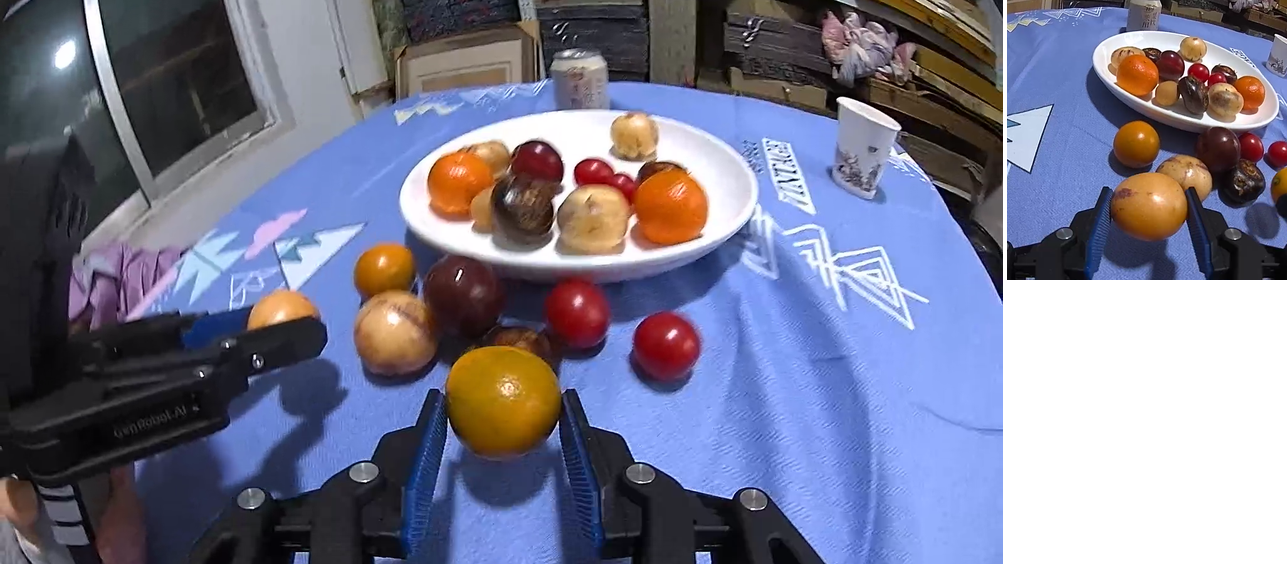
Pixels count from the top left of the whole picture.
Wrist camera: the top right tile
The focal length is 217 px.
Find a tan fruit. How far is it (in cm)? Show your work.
Position in the image: (1186, 174)
Edge pixels: (1167, 159), (1211, 188)
Apparent span = sqrt((1211 - 1167)^2 + (188 - 159)^2) = 53 px
Real span ≈ 4.0 cm
Depth = focal length * real span / apparent span = 217 * 4.0 / 53 = 16.4 cm
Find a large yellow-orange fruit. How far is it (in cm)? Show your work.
Position in the image: (1148, 205)
Edge pixels: (1110, 206), (1187, 206)
Apparent span = 1187 - 1110 = 77 px
Real span ≈ 3.9 cm
Depth = focal length * real span / apparent span = 217 * 3.9 / 77 = 11.0 cm
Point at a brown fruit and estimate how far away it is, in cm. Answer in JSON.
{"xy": [1243, 184], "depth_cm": 16.5}
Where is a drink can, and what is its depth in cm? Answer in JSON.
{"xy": [1143, 12], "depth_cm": 36.3}
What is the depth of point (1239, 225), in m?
0.16
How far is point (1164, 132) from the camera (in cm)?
22.4
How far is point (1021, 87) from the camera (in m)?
0.24
